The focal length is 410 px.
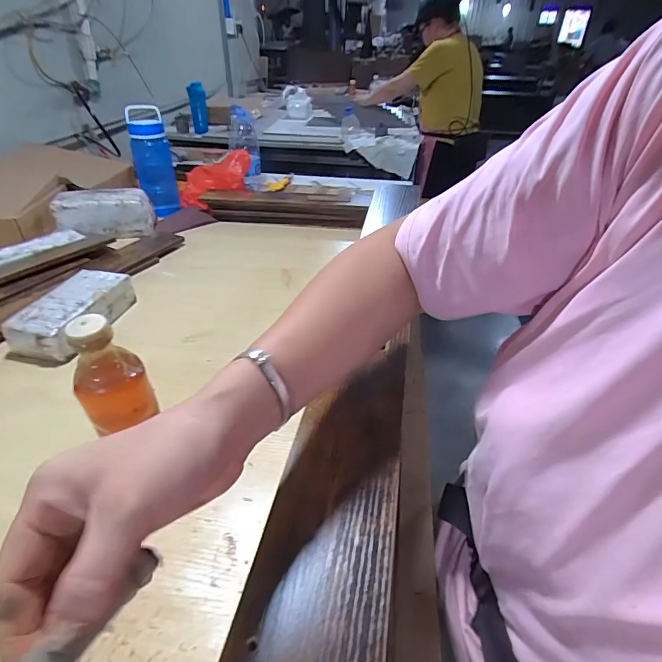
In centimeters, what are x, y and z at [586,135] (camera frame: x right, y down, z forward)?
(12.8, -9.8, 20.4)

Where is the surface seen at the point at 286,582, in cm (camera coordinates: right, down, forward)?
(-2.7, 15.2, 24.6)

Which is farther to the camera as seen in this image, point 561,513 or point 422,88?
point 422,88

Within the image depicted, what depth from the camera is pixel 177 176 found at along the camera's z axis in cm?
132.0

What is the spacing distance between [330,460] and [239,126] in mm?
1331

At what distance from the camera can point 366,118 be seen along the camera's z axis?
200.3cm

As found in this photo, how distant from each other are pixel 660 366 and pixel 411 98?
2203 mm

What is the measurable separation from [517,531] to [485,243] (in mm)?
175

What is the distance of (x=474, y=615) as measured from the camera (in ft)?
1.103

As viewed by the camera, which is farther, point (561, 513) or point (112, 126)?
point (112, 126)

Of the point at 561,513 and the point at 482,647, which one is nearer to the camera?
the point at 561,513

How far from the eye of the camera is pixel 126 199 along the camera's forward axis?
1.001 m

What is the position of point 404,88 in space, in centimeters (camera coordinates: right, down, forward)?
(35.4, -116.5, 195.8)

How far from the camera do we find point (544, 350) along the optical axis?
24.3cm

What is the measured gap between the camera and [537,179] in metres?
0.223

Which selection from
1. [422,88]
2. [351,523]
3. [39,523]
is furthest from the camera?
[422,88]

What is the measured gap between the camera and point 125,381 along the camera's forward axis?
432 millimetres

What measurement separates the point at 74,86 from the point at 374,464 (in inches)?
73.09

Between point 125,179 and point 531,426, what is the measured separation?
4.973ft

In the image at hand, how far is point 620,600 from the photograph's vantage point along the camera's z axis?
186mm

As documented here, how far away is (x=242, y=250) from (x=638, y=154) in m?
0.897

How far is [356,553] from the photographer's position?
260 millimetres

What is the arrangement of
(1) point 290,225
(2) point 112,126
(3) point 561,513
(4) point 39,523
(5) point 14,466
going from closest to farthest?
(4) point 39,523, (3) point 561,513, (5) point 14,466, (1) point 290,225, (2) point 112,126
